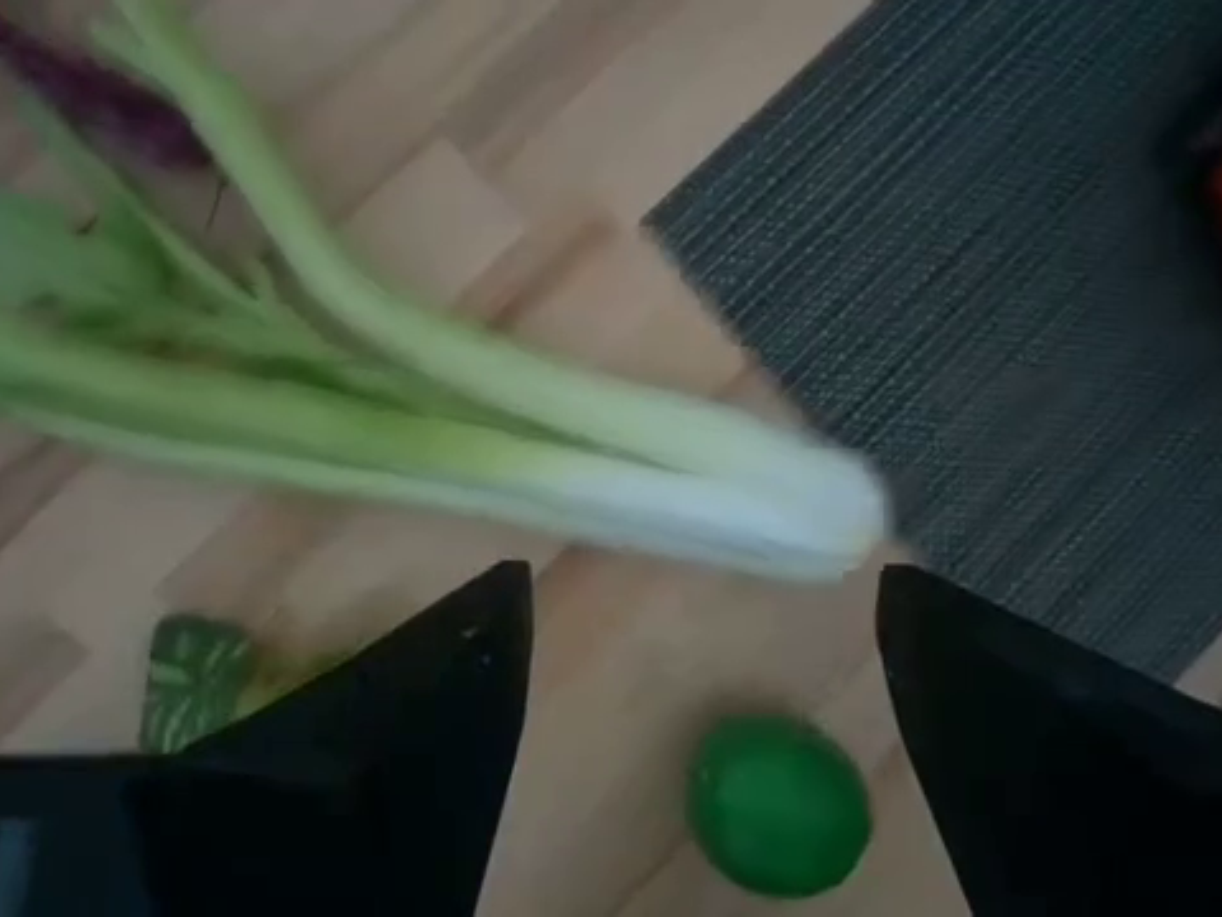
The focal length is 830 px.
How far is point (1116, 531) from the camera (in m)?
0.39
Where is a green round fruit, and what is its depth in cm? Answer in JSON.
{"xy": [777, 788], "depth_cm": 31.1}
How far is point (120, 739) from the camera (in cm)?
28.3
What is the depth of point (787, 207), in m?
0.31
